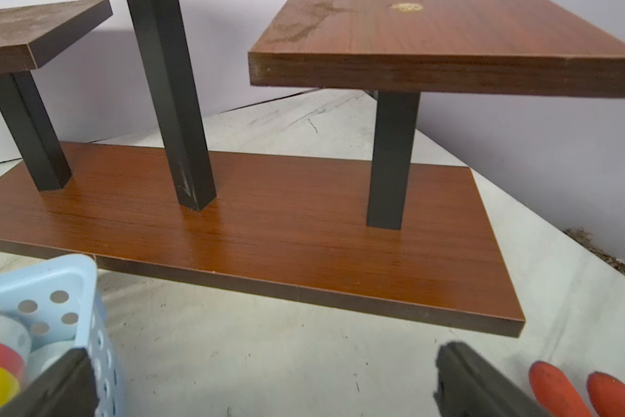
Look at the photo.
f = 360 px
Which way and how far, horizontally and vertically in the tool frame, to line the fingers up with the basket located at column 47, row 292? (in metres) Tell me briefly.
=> You'd move 0.111 metres left and 0.050 metres down.
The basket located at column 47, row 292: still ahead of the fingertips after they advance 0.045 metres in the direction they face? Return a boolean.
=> True
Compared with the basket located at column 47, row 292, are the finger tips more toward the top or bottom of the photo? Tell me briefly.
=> The finger tips are closer to the bottom edge than the basket located at column 47, row 292.
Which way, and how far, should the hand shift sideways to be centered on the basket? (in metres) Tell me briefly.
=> Something like 0.111 metres left.
